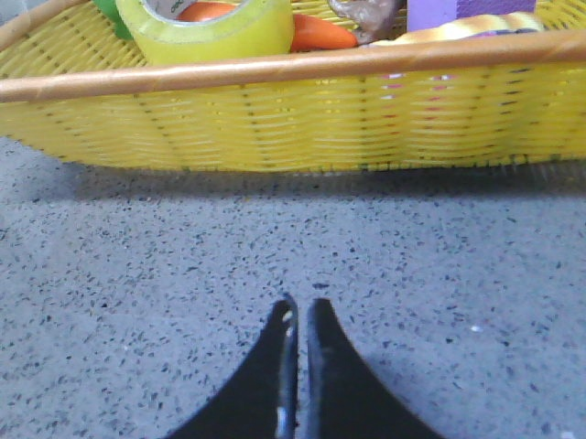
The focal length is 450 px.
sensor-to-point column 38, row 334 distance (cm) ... 17.3
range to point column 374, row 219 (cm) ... 20.2
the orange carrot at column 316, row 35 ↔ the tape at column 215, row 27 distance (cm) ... 8.9
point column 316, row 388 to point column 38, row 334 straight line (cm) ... 14.2
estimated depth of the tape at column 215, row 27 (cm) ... 26.7
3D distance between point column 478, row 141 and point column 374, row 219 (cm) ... 5.4
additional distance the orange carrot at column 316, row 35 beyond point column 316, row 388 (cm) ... 25.3
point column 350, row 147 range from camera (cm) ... 20.1
